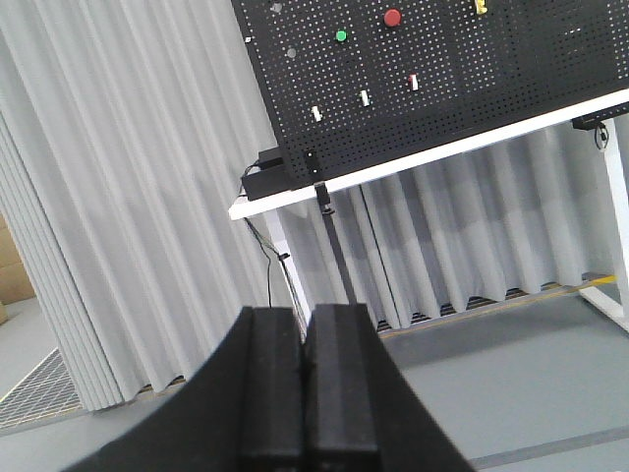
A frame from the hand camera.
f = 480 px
[request] Along the viewing direction, how far away is the point at [469, 276]? A rough figure will do.
[reply] 7 feet
[request] Is the point at [376, 175] or the point at [192, 205] the nearer one?
[reply] the point at [376, 175]
[request] How far does the point at [215, 187] lie from the point of view of this shot? A rough figure will do.
[reply] 7 feet
[request] What's the depth of the point at [403, 158] in this frame? A rough figure will do.
[reply] 4 feet
[request] How far away from the viewer does the point at [433, 357] sit? A rough figure will do.
[reply] 6 feet
